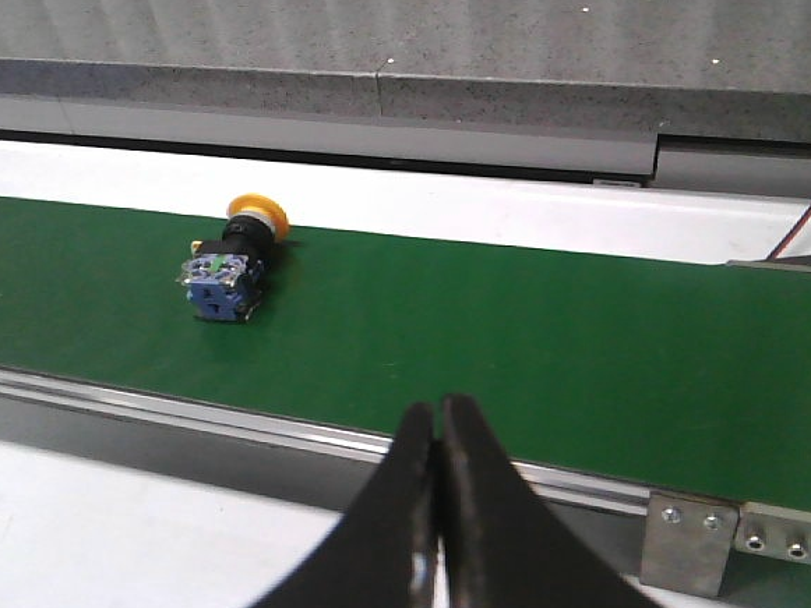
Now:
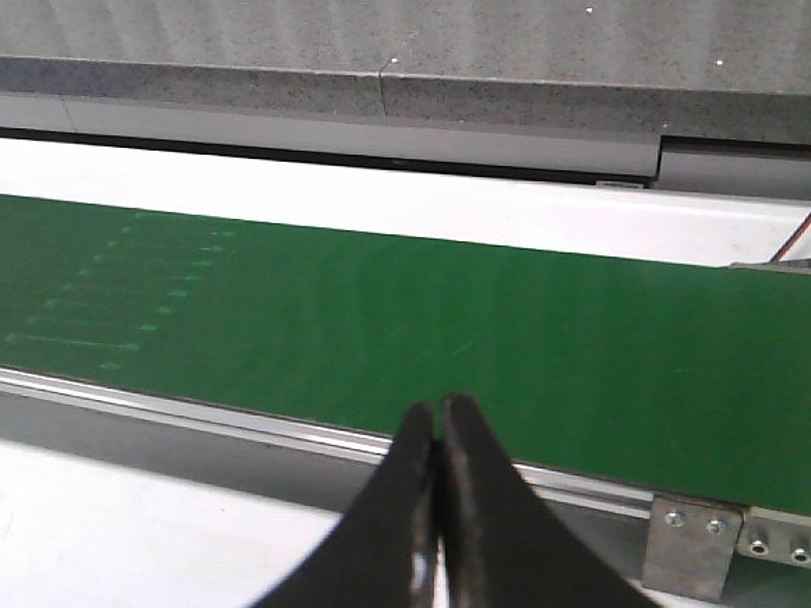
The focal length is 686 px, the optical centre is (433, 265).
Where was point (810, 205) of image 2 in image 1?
[806, 203]
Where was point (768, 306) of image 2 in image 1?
[765, 303]
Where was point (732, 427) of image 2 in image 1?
[729, 424]
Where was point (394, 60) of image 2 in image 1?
[390, 60]
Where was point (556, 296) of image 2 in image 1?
[553, 294]
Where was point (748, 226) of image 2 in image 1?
[745, 224]
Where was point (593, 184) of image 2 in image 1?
[590, 183]
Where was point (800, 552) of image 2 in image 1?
[796, 548]
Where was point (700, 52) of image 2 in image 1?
[695, 50]
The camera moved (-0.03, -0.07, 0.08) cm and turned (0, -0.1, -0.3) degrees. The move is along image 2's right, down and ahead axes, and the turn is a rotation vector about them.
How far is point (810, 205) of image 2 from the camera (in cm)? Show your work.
Same point in image 1: (806, 203)
Lens distortion: small
Corrected for the turn = (806, 203) rotated by (0, 0.1, 0.3) degrees = (808, 205)
Disparity in x = 808 - 810 = -2 px, too small to triangulate
Estimated depth ~ 52.9 cm
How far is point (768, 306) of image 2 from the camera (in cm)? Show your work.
Same point in image 1: (765, 303)
Lens distortion: small
Corrected for the turn = (765, 303) rotated by (0, 0.1, 0.3) degrees = (766, 305)
Disparity in x = 766 - 768 = -2 px, too small to triangulate
Estimated depth ~ 35.3 cm
